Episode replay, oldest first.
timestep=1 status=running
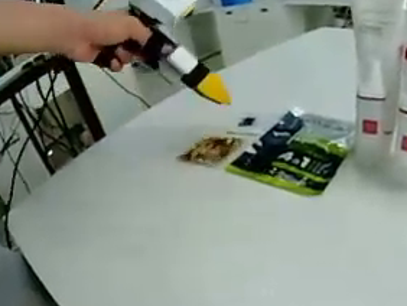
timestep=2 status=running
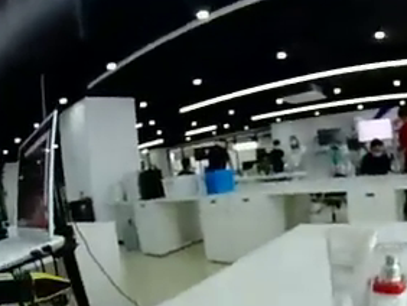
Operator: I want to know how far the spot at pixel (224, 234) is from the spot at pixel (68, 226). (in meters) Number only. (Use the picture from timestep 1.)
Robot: 0.194
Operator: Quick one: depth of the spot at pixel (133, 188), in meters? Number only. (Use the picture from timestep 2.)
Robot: 4.274
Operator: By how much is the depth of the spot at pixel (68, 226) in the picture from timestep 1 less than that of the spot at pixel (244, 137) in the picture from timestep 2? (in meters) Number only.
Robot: 5.260
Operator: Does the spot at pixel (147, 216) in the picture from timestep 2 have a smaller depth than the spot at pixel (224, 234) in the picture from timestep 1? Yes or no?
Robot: No.
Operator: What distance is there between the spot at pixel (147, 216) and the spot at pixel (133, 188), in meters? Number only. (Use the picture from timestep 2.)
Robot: 0.637
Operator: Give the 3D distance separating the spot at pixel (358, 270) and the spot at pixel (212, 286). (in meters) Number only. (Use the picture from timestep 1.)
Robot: 0.111
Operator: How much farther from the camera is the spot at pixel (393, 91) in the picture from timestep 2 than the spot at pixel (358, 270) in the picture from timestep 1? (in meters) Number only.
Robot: 4.929
